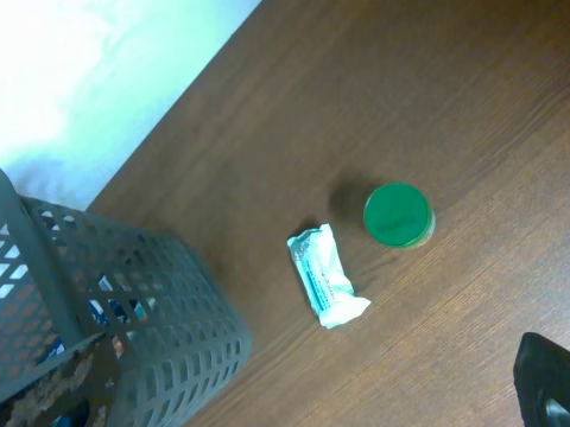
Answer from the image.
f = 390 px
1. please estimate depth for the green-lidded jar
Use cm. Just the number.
39.0
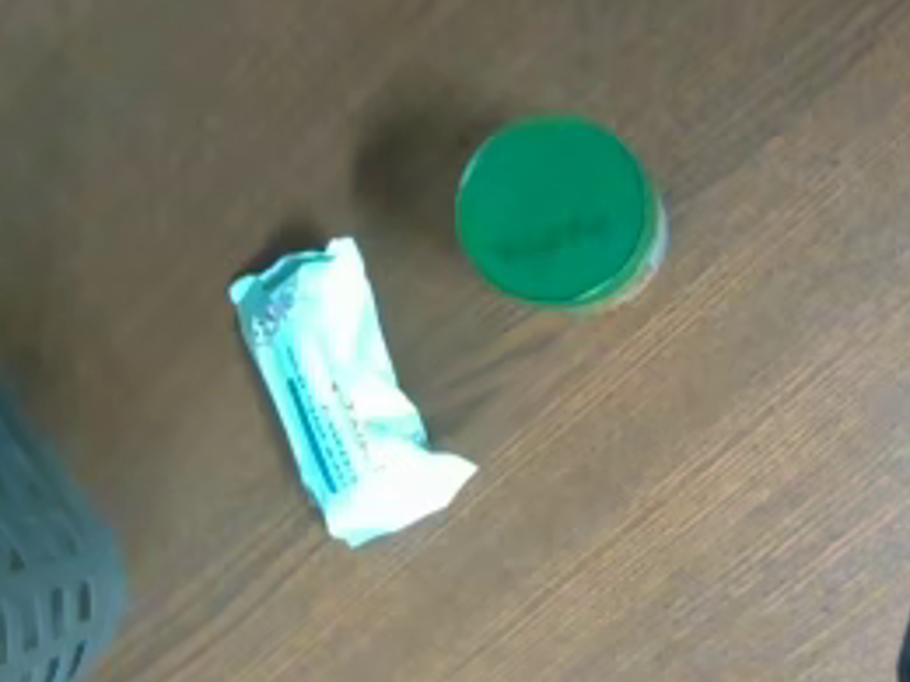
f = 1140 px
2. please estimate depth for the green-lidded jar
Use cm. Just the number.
38.9
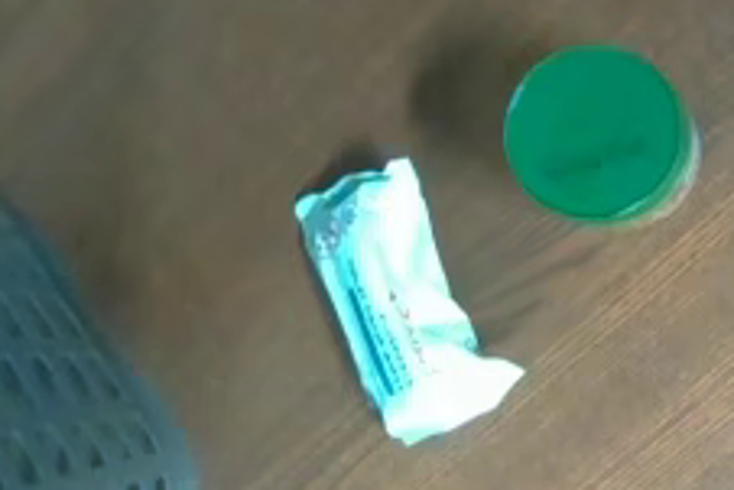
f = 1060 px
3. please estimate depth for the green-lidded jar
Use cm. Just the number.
39.0
